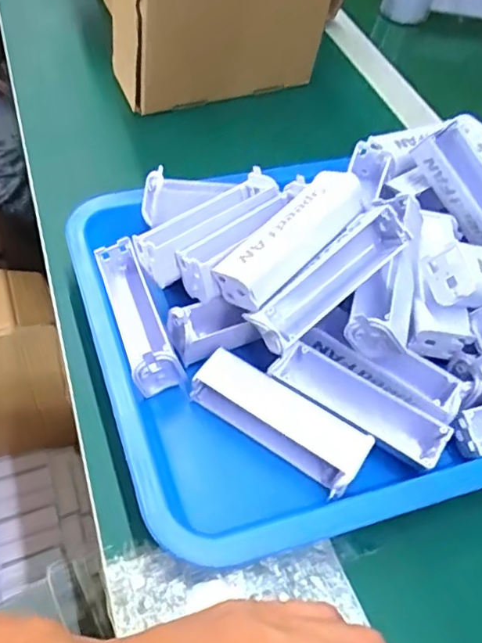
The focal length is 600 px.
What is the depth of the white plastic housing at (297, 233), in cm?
35.9
